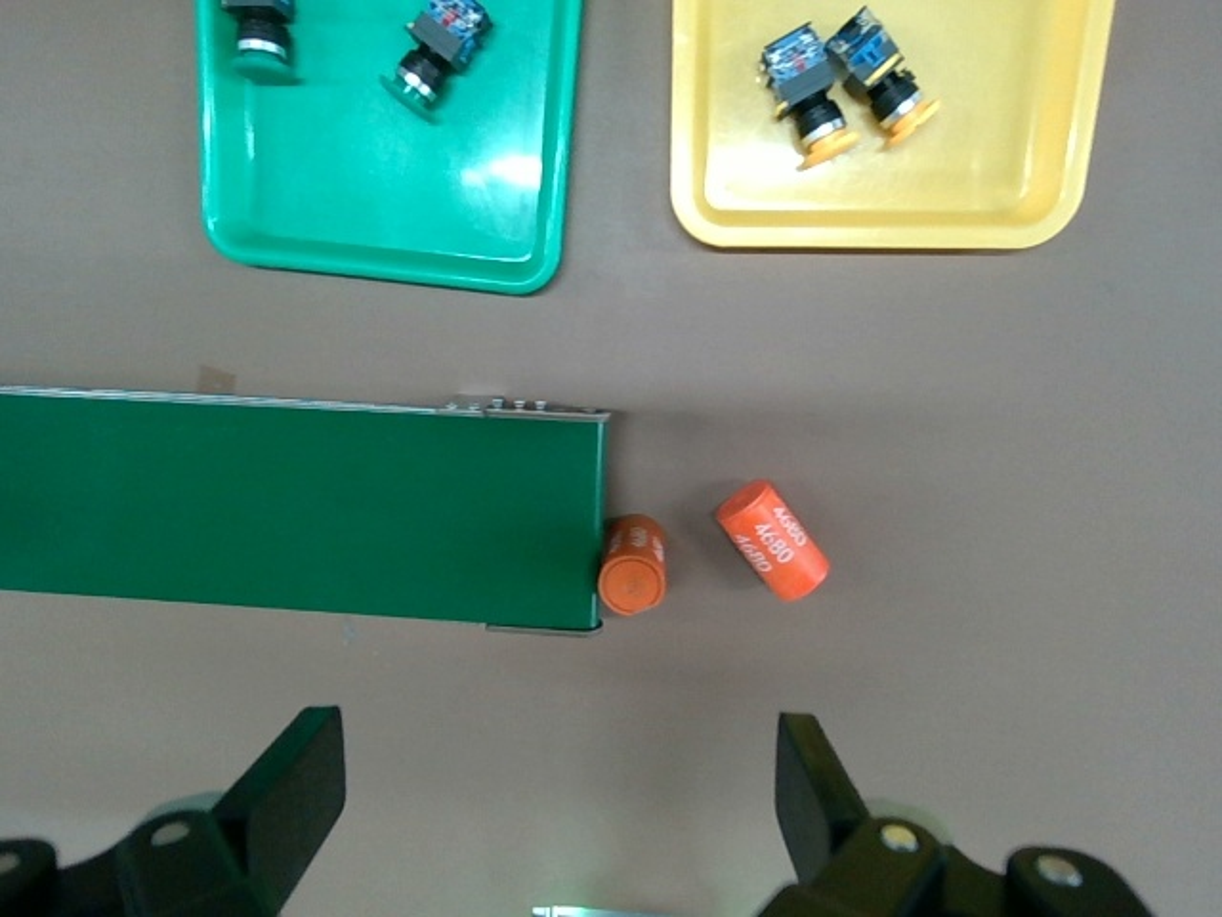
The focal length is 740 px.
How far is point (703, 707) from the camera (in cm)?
60.9
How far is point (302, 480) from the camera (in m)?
0.507
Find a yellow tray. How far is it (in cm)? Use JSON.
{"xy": [990, 176], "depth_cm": 49.7}
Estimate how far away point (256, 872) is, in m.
0.114
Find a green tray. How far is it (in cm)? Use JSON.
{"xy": [329, 180], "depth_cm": 52.5}
